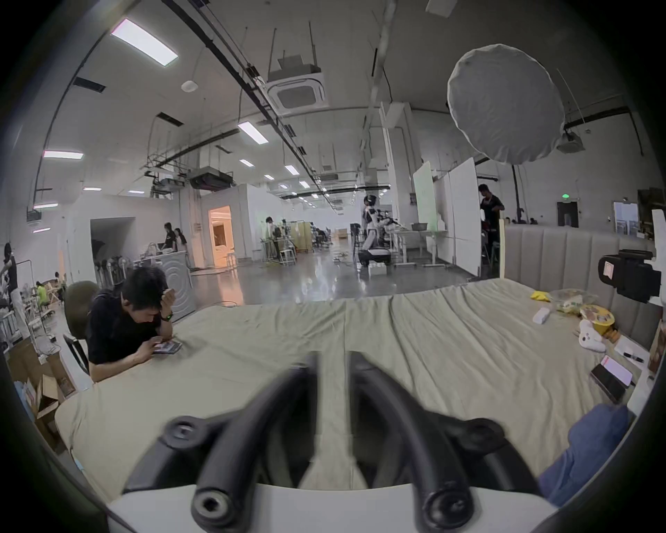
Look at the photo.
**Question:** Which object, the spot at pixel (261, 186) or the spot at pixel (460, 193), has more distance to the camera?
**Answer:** The spot at pixel (261, 186).

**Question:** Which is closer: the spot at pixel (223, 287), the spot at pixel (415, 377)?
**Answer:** The spot at pixel (415, 377).

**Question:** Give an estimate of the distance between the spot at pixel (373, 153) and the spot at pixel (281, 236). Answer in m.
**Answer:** Around 4.47 meters.

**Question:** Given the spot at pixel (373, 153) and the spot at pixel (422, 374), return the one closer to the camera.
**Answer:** The spot at pixel (422, 374).

